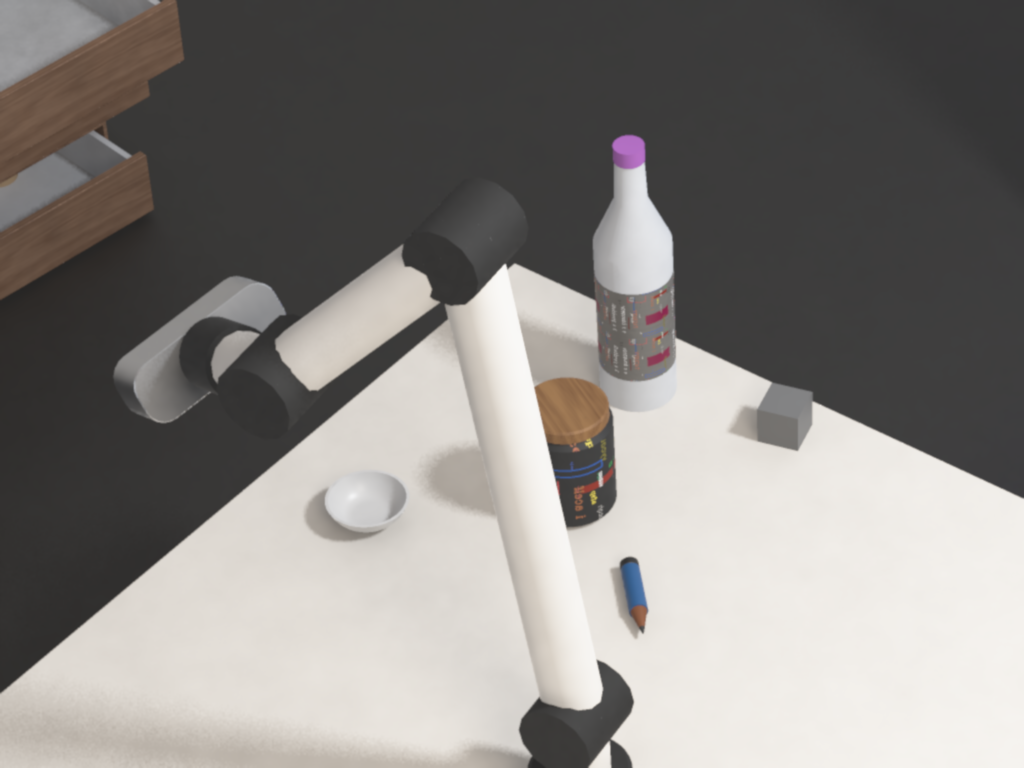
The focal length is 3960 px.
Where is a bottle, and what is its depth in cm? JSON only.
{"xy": [634, 291], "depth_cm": 378.3}
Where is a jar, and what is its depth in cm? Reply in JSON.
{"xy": [579, 447], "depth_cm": 369.3}
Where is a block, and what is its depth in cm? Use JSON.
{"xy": [784, 416], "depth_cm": 380.6}
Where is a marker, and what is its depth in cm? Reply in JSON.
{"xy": [634, 591], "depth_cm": 366.7}
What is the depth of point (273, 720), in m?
3.59
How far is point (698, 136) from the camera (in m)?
5.21
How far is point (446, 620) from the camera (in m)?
3.68
